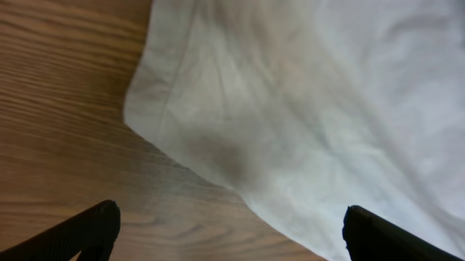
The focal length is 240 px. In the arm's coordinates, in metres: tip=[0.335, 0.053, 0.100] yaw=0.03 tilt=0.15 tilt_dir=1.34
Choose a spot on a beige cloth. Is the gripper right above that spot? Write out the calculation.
Beige cloth: pixel (296, 96)
Spot straight below the gripper: (227, 131)
Gap right in the image ≈ 0.055 m
Gap up in the image ≈ 0.030 m
Image right, in the arm's axes = (cos(yaw), sin(yaw)) = (cos(0.03), sin(0.03)) = (1.000, 0.030)
Image up, in the arm's axes = (-sin(yaw), cos(yaw)) = (-0.030, 1.000)
Move = gap right * image right + gap up * image up = 0.055 * (1.000, 0.030) + 0.030 * (-0.030, 1.000) = (0.054, 0.032) m
Target = tip + move = (0.335, 0.053) + (0.054, 0.032) = (0.389, 0.085) m
Length of the move = sqrt(0.054^2 + 0.032^2) = 0.063 m
Lined up (within 0.02 m)? 0.063 >= 0.02, so no
